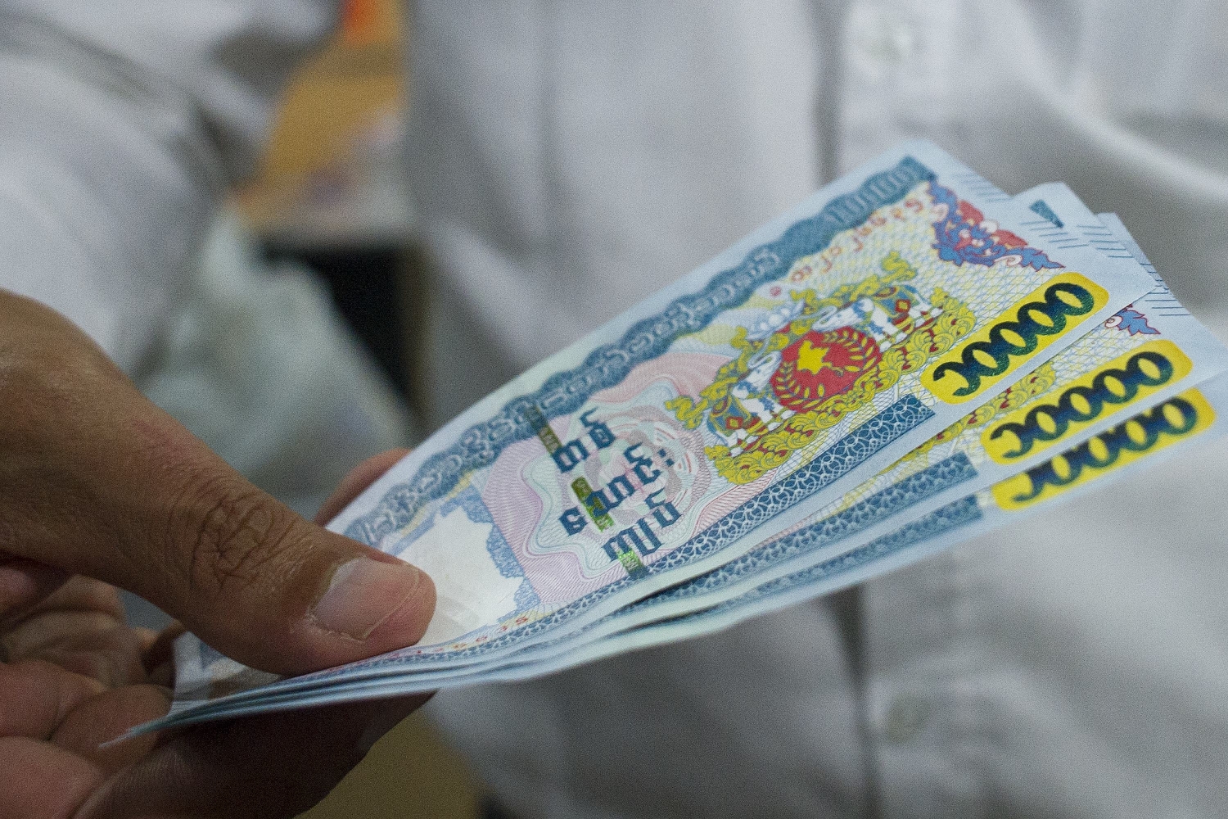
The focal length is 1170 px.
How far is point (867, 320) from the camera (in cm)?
16.3
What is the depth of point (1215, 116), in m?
0.180
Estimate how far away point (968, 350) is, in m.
0.154
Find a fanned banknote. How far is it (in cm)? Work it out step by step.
Position in the image: (722, 408)
Opposite edges: (191, 695), (1061, 231)
Size in pixels = sqrt((1061 - 191)^2 + (695 - 231)^2) = 986 px
Actual size: about 13.8 cm
Depth = focal length * actual size / size in pixels = 1170 * 13.8 / 986 = 16.4 cm
